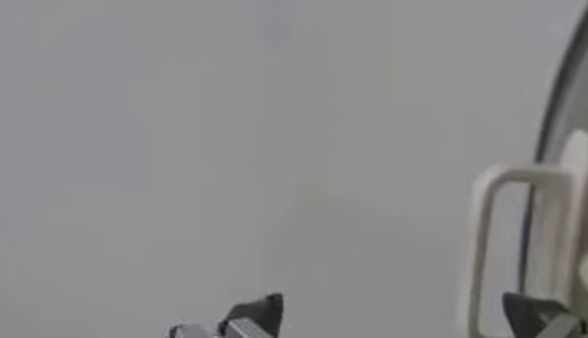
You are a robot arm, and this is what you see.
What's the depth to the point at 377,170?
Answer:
Roughly 22.7 inches.
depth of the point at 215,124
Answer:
Close to 23.8 inches.
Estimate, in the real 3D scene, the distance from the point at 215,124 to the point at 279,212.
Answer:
Best guess: 4.6 inches.
